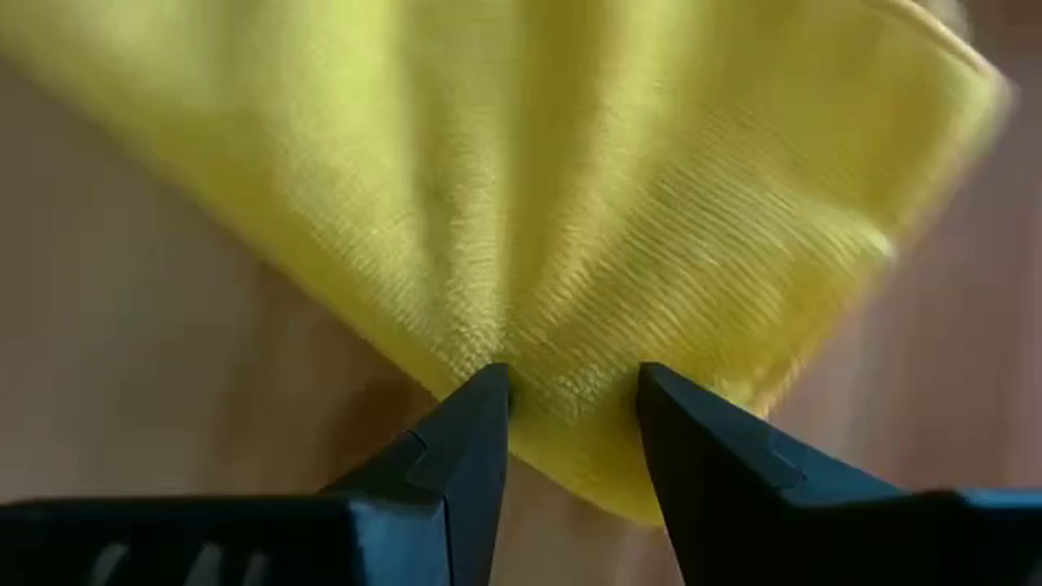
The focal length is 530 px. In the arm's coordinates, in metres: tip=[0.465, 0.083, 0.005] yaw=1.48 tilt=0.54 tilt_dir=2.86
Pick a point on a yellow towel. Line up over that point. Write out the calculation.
Yellow towel: at (577, 188)
Where the gripper would land: (578, 384)
Offset right in the picture ≈ 0.000 m
Offset up in the picture ≈ 0.042 m
Picture right, in the arm's axes = (cos(yaw), sin(yaw)) = (cos(1.48), sin(1.48)) = (0.091, 0.996)
Picture up, in the arm's axes = (-sin(yaw), cos(yaw)) = (-0.996, 0.091)
Move = offset right * picture right + offset up * picture up = 0.000 * (0.091, 0.996) + 0.042 * (-0.996, 0.091) = (-0.042, 0.004) m
New position = tip + move = (0.465, 0.083) + (-0.042, 0.004) = (0.423, 0.087) m
Length of the move = sqrt((-0.042)^2 + 0.004^2) = 0.042 m
Lined up before moving (within 0.02 m)? 0.042 >= 0.02, so no
